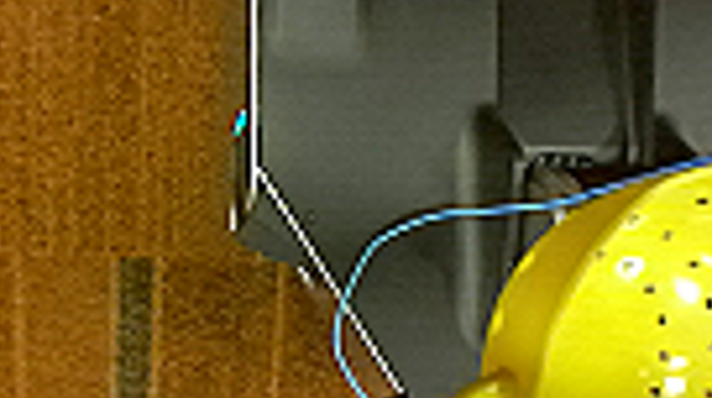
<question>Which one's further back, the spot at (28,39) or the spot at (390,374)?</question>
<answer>spot at (28,39)</answer>
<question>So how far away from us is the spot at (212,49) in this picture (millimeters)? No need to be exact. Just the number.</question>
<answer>668</answer>
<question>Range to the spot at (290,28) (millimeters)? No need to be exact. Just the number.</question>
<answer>410</answer>
